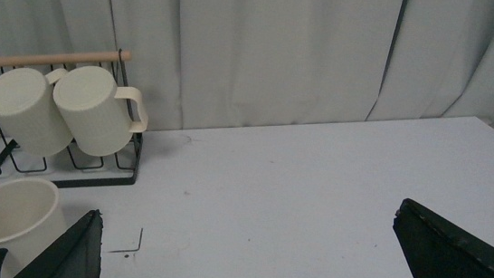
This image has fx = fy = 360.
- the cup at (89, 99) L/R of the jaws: Left.
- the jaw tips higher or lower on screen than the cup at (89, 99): Lower.
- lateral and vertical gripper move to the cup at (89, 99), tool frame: 14.6 cm left / 11.0 cm down.
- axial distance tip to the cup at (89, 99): 31.0 cm.
